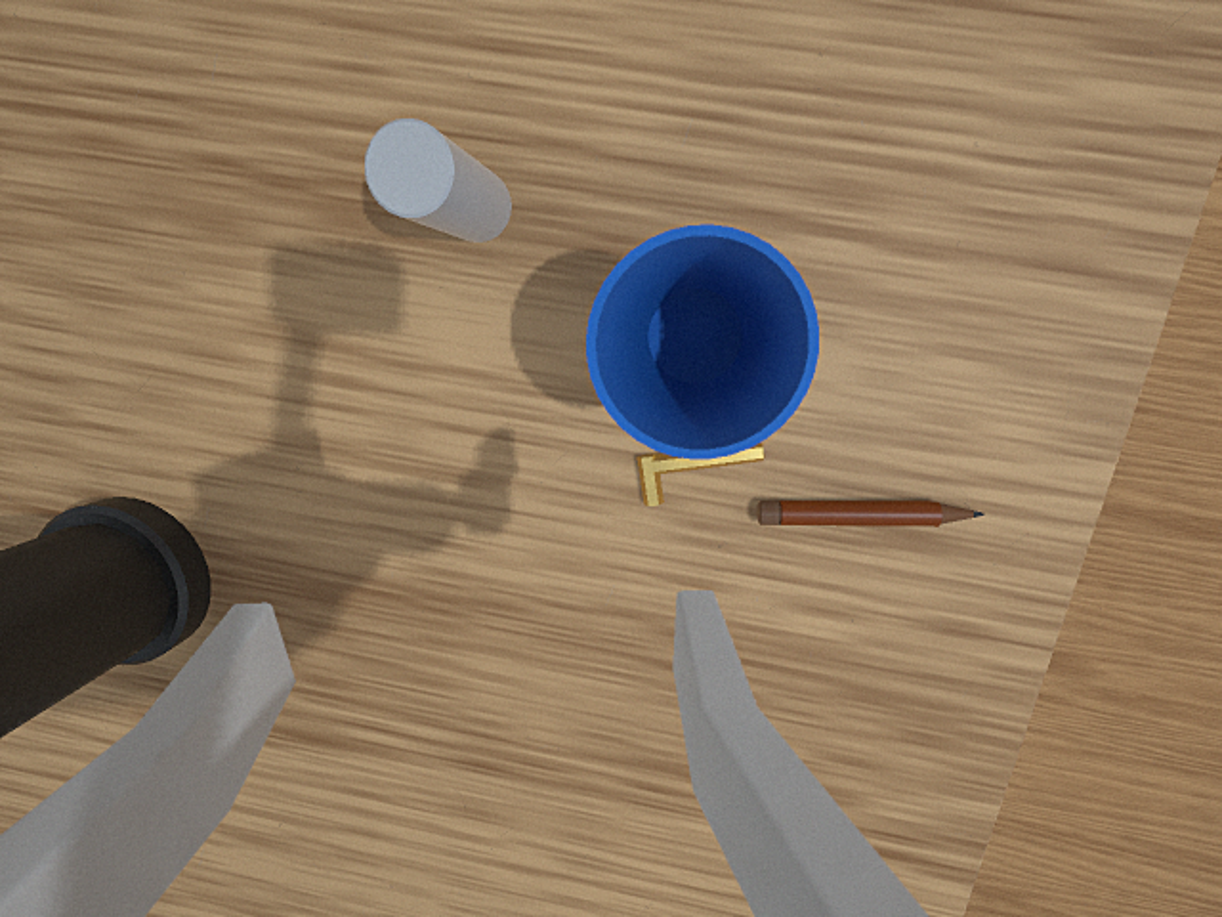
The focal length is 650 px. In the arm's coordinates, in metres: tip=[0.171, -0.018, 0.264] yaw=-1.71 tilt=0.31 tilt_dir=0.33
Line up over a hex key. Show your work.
Hex key: pixel (667, 465)
Going straight down, the gripper lands at: (599, 451)
Offset right in the picture ≈ 0.033 m
Offset up in the picture ≈ -0.004 m
Picture right, in the arm's axes = (cos(yaw), sin(yaw)) = (cos(-1.71), sin(-1.71)) = (-0.139, -0.990)
Picture up, in the arm's axes = (-sin(yaw), cos(yaw)) = (0.990, -0.139)
Move = offset right × picture right + offset up × picture up = 0.033 × (-0.139, -0.990) + (-0.004) × (0.990, -0.139) = (-0.009, -0.032) m
Goal = tip + move = (0.171, -0.018) + (-0.009, -0.032) = (0.162, -0.050) m
Length of the move = √((-0.009)² + (-0.032)²) = 0.033 m
Lined up before the move (within 0.02 m)? 0.033 ≥ 0.02, so no
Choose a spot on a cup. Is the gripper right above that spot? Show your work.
Cup: pixel (703, 341)
Going straight down, the gripper lands at: (599, 451)
Offset right in the picture ≈ 0.049 m
Offset up in the picture ≈ 0.052 m
Picture right, in the arm's axes = (cos(yaw), sin(yaw)) = (cos(-1.71), sin(-1.71)) = (-0.139, -0.990)
Picture up, in the arm's axes = (-sin(yaw), cos(yaw)) = (0.990, -0.139)
Move = offset right × picture right + offset up × picture up = 0.049 × (-0.139, -0.990) + 0.052 × (0.990, -0.139) = (0.045, -0.056) m
Goal = tip + move = (0.171, -0.018) + (0.045, -0.056) = (0.216, -0.074) m
Length of the move = √(0.045² + (-0.056)²) = 0.072 m
Lined up (within 0.02 m)? 0.072 ≥ 0.02, so no
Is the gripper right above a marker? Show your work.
Marker: pixel (862, 512)
Going straight down, the gripper lands at: (599, 451)
Offset right in the picture ≈ 0.122 m
Offset up in the picture ≈ -0.026 m
Picture right, in the arm's axes = (cos(yaw), sin(yaw)) = (cos(-1.71), sin(-1.71)) = (-0.139, -0.990)
Picture up, in the arm's axes = (-sin(yaw), cos(yaw)) = (0.990, -0.139)
Move = offset right × picture right + offset up × picture up = 0.122 × (-0.139, -0.990) + (-0.026) × (0.990, -0.139) = (-0.043, -0.117) m
Goal = tip + move = (0.171, -0.018) + (-0.043, -0.117) = (0.128, -0.135) m
Length of the move = √((-0.043)² + (-0.117)²) = 0.125 m
Lined up (within 0.02 m)? 0.125 ≥ 0.02, so no
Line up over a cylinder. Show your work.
Cylinder: pixel (434, 182)
Going straight down, the gripper lands at: (599, 451)
Offset right in the picture ≈ -0.045 m
Offset up in the picture ≈ 0.110 m
Picture right, in the arm's axes = (cos(yaw), sin(yaw)) = (cos(-1.71), sin(-1.71)) = (-0.139, -0.990)
Picture up, in the arm's axes = (-sin(yaw), cos(yaw)) = (0.990, -0.139)
Move = offset right × picture right + offset up × picture up = -0.045 × (-0.139, -0.990) + 0.110 × (0.990, -0.139) = (0.115, 0.029) m
Goal = tip + move = (0.171, -0.018) + (0.115, 0.029) = (0.286, 0.011) m
Length of the move = √(0.115² + 0.029²) = 0.119 m
Lined up before the move (within 0.02 m)? 0.119 ≥ 0.02, so no
